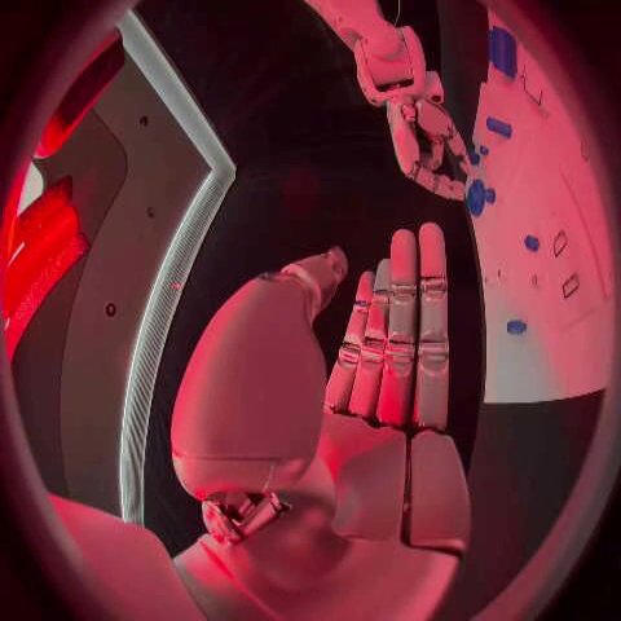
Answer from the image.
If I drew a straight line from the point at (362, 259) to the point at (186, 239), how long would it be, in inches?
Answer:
roughly 49.1 inches
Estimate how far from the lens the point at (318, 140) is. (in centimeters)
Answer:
roughly 115.5 centimeters
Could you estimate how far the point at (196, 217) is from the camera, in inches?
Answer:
roughly 45.2 inches
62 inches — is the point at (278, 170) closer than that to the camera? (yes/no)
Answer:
yes
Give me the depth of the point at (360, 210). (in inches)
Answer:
roughly 32.8 inches
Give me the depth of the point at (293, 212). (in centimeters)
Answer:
roughly 99.7 centimeters
